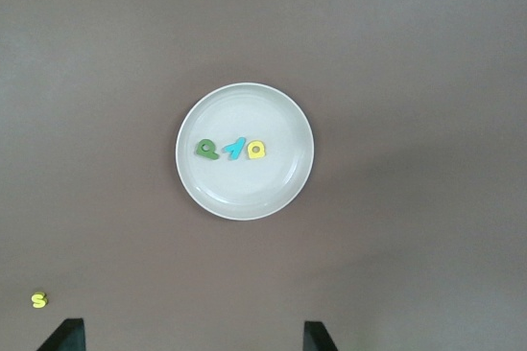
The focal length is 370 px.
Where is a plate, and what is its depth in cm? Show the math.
Pixel: (244, 150)
Edges: (244, 82), (244, 220)
Size in pixels = 220 - 82 = 138 px
Real size ~ 19.8 cm
Distance = focal length * real size / size in pixels = 370 * 19.8 / 138 = 53.1 cm
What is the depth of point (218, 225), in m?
0.584
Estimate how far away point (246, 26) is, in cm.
50.2
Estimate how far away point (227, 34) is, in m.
0.503
